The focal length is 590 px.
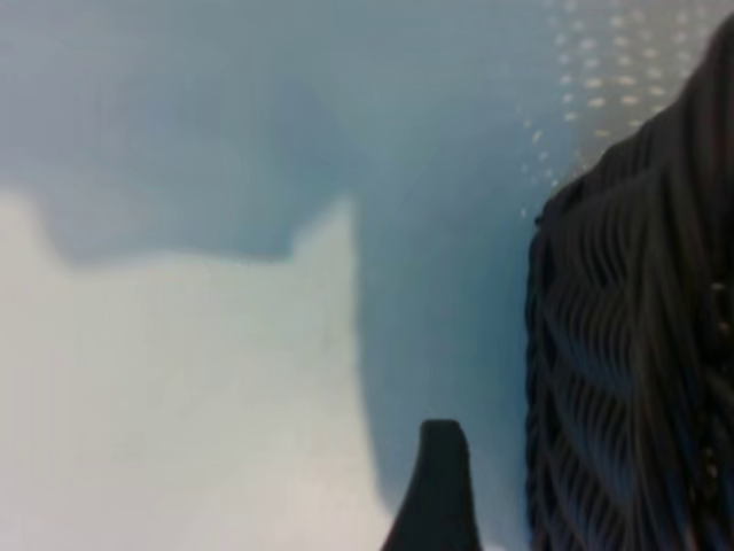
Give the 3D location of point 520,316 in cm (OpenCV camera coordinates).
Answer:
(3.9, 1.5, 16.1)

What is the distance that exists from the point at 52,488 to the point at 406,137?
0.12m

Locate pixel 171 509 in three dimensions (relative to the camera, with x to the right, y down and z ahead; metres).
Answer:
(-0.050, 0.062, 0.148)

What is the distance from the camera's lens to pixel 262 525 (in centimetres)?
15.4

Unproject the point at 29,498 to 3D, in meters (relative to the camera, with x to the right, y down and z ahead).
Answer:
(-0.080, 0.055, 0.139)

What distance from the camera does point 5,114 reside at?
0.12m

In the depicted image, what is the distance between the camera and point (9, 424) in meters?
0.14

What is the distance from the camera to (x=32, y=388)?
0.14 meters

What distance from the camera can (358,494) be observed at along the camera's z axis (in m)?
0.16

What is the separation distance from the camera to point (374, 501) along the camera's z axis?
0.16 m

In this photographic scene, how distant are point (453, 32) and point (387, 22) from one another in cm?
1.6

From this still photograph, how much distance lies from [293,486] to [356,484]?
0.02 m

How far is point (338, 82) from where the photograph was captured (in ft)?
0.46

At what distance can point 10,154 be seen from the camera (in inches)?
4.97

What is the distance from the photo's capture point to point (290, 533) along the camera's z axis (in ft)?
0.52
